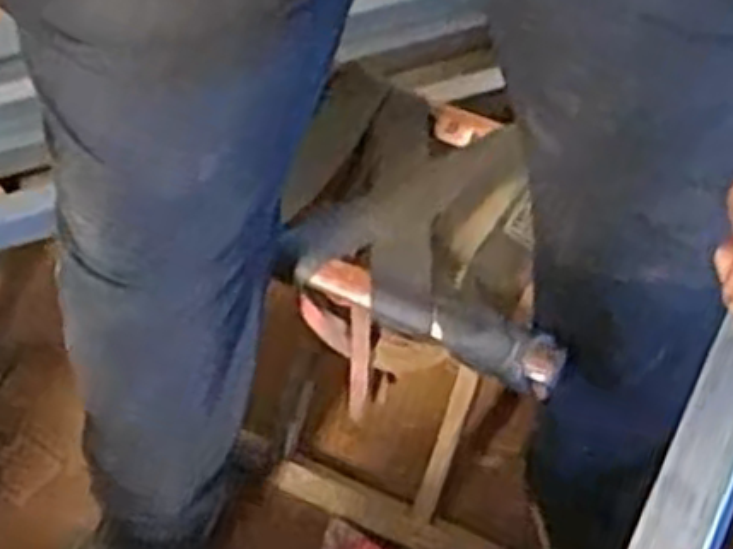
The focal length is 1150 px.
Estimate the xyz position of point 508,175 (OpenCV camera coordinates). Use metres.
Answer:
(0.116, -0.081, 0.963)

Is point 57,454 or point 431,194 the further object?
point 57,454

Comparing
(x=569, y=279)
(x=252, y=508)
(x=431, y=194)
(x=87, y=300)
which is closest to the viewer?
(x=87, y=300)

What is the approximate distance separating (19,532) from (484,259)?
492mm

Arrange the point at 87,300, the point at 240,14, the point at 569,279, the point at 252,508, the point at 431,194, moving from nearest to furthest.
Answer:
the point at 240,14 < the point at 87,300 < the point at 569,279 < the point at 431,194 < the point at 252,508

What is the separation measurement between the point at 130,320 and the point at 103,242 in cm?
7.9

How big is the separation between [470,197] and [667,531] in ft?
1.851

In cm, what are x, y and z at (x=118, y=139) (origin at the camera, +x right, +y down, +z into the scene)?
(-14.3, -7.8, 65.9)

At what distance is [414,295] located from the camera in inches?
34.09

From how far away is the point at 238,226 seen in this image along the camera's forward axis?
0.732 metres

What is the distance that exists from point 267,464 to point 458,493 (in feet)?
0.605

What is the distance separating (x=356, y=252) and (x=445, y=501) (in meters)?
0.319

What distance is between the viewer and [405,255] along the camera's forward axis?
2.931 feet

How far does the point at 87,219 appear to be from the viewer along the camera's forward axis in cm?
68.5

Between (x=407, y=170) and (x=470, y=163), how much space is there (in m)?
0.054

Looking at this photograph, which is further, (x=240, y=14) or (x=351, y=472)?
(x=351, y=472)

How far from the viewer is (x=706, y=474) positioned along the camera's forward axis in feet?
1.361

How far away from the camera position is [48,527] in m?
1.024

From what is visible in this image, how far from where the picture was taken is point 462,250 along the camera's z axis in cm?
95.0

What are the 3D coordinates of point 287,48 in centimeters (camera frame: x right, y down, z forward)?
(-4.5, -12.9, 66.1)

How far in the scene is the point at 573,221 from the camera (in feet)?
2.586

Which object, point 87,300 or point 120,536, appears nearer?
point 87,300

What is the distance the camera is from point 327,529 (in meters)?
1.057
